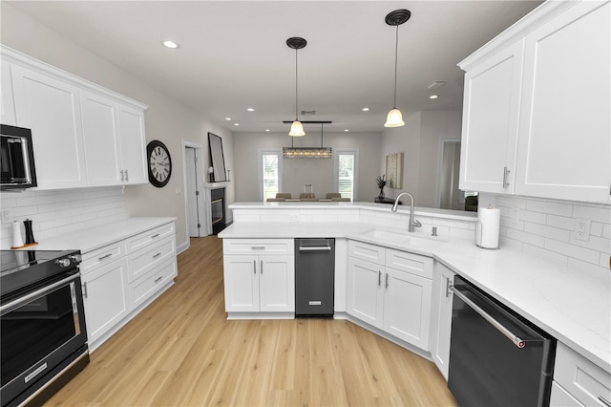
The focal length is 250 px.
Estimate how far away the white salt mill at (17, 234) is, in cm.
192.7
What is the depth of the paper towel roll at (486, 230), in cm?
195.1
